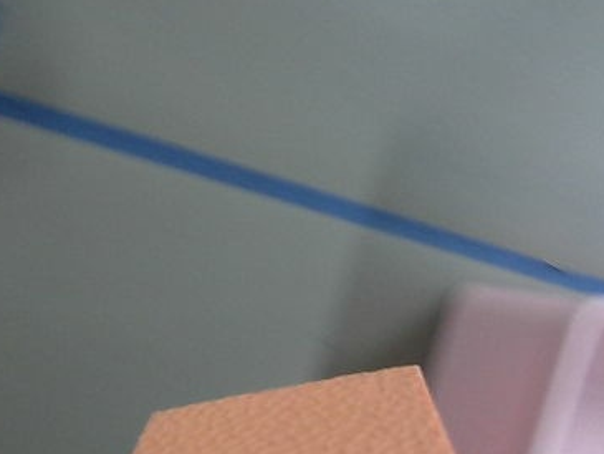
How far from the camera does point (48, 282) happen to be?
316 millimetres

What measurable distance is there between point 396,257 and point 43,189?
16.5cm

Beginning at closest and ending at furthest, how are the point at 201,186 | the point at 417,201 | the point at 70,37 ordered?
the point at 70,37
the point at 201,186
the point at 417,201

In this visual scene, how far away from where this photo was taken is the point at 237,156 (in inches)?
13.40

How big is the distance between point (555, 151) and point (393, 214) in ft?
0.31

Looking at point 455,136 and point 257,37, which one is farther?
point 455,136

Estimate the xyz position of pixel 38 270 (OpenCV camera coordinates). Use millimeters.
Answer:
(-109, 18, 314)

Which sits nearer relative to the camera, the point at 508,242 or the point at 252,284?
the point at 252,284

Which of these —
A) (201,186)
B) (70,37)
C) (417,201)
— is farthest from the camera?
(417,201)

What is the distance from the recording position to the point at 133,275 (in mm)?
328

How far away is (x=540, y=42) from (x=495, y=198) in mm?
79

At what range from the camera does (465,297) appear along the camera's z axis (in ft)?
1.23

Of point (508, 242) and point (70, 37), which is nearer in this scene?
point (70, 37)

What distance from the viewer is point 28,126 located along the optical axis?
1.010 ft

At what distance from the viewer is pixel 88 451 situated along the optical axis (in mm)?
327

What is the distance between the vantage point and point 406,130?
0.37 metres

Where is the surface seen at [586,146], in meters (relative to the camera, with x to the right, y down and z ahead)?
(0.146, -0.041, 0.406)

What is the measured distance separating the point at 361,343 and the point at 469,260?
68 mm

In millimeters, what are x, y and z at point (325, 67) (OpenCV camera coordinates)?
(10, -71, 352)

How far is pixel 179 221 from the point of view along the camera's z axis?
33.3 centimetres

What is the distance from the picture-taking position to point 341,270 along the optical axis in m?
0.36

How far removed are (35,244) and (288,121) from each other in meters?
0.12
